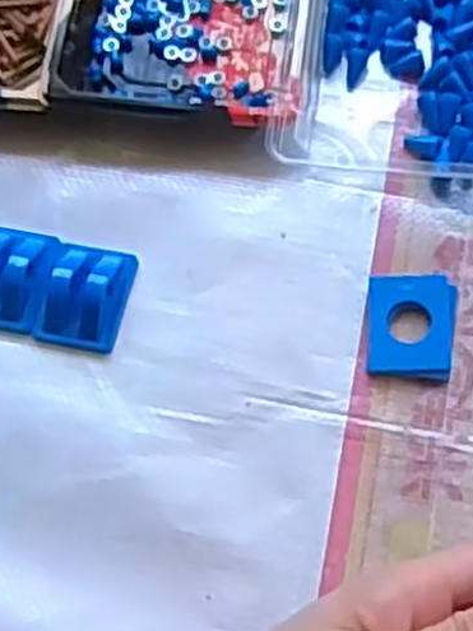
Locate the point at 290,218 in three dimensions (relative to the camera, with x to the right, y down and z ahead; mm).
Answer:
(23, -41, 402)

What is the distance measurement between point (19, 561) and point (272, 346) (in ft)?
0.414

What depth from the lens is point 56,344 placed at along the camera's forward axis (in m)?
0.391

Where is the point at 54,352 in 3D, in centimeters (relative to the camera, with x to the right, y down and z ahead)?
(-7.4, 1.5, 39.1)

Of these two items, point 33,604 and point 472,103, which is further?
point 472,103

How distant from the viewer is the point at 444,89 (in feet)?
1.365

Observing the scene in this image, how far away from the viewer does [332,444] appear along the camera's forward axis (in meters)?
0.363

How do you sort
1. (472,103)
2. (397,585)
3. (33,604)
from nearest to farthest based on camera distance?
(397,585) < (33,604) < (472,103)

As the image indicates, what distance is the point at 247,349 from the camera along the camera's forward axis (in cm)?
38.3

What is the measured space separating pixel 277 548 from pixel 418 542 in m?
0.052

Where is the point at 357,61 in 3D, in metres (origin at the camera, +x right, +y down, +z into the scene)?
(0.055, -0.114, 0.426)

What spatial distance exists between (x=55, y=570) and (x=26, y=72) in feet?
0.741

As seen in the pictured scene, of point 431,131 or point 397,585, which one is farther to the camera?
point 431,131

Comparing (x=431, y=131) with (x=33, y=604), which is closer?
(x=33, y=604)

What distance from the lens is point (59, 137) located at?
427 millimetres

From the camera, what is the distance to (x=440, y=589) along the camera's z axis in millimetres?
295

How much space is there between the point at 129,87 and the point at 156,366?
0.132 m

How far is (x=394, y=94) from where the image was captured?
422 millimetres

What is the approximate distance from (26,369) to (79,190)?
0.273ft

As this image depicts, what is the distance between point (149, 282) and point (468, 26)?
0.608 feet

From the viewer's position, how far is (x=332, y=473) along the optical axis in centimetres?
35.9

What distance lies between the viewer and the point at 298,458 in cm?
36.3

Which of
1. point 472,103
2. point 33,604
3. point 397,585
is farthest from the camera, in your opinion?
point 472,103
